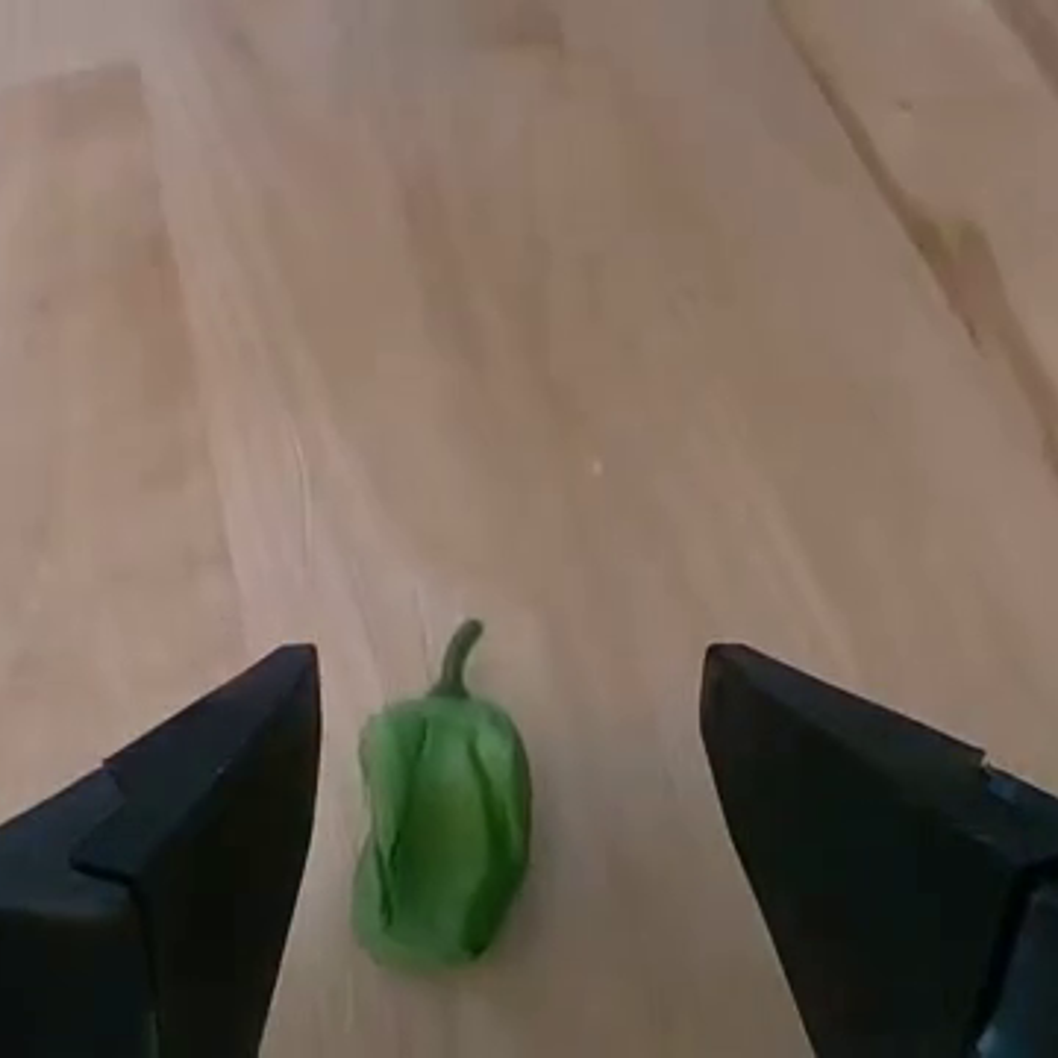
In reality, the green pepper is 0.022 m wide.
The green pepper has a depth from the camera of 0.121 m.
